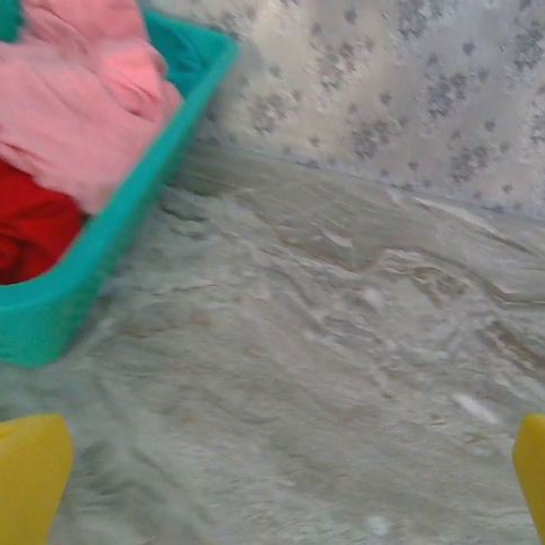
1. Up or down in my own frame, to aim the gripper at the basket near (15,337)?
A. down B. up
A.
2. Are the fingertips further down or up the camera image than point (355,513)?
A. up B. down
A.
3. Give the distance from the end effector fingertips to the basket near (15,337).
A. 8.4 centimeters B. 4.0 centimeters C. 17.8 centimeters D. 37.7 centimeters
C.
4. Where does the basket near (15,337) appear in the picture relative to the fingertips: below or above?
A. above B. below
A.
